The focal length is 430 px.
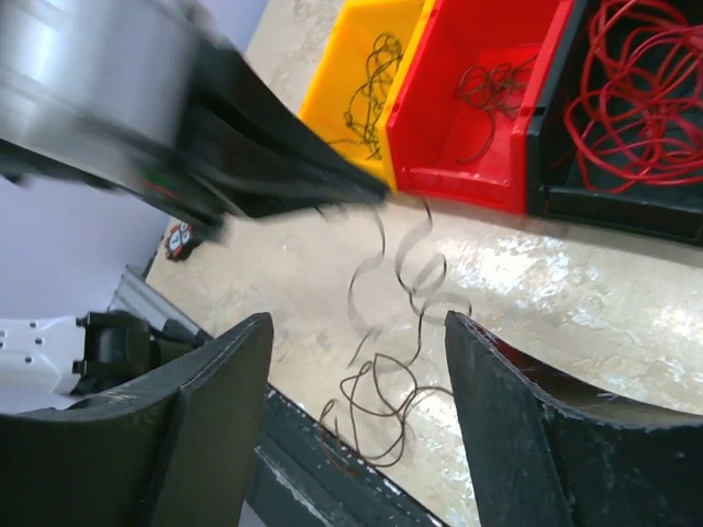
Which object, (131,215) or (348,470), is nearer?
(348,470)

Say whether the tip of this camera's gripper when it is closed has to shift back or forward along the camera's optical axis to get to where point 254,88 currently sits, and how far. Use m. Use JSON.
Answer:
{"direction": "forward", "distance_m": 0.029}

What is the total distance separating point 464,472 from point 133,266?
64.5 centimetres

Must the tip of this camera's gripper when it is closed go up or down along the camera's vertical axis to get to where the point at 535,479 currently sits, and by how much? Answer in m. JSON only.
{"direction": "down", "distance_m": 0.018}

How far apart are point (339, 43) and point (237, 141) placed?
31.8cm

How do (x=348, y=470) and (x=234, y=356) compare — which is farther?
(x=348, y=470)

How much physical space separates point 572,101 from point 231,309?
1.414ft

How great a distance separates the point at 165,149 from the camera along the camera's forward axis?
0.150 metres

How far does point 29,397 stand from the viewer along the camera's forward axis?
2.218 feet

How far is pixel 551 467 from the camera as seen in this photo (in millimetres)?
67

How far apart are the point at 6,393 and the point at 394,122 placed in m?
0.716

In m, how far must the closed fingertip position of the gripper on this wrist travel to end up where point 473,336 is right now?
0.046

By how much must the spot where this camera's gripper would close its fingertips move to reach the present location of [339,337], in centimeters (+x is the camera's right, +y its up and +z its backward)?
(-1.9, -4.9, -28.1)

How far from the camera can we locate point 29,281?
639 millimetres

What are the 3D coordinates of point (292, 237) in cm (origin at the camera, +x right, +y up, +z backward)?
(-8.0, 3.8, -51.1)

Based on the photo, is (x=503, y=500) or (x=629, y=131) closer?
(x=503, y=500)

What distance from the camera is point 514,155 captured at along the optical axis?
11.75 inches

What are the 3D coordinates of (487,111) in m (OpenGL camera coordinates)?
(0.117, 0.146, -0.395)

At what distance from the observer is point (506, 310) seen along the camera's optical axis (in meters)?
0.340

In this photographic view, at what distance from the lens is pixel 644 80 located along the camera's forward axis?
314 mm

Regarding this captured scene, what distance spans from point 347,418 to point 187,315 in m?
0.314

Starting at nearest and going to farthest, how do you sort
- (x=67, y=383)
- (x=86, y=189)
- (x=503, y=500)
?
(x=503, y=500), (x=67, y=383), (x=86, y=189)

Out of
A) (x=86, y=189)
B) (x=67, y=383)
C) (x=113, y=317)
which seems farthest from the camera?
(x=86, y=189)

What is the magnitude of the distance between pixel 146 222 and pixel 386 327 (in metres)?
0.524

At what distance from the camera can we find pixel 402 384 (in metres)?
0.376

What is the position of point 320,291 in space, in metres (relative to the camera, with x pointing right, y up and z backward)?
(-0.043, -0.023, -0.463)

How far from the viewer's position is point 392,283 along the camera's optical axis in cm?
41.1
